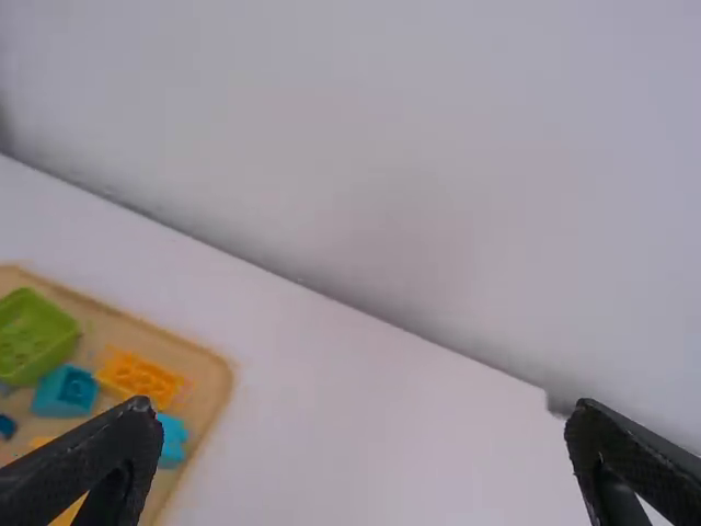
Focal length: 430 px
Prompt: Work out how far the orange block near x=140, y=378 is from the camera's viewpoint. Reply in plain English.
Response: Close to 35.8cm.

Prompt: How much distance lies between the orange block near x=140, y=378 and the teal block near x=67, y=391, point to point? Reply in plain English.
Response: Roughly 5.2cm.

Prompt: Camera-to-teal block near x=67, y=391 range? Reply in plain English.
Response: Somewhere near 33.2cm.

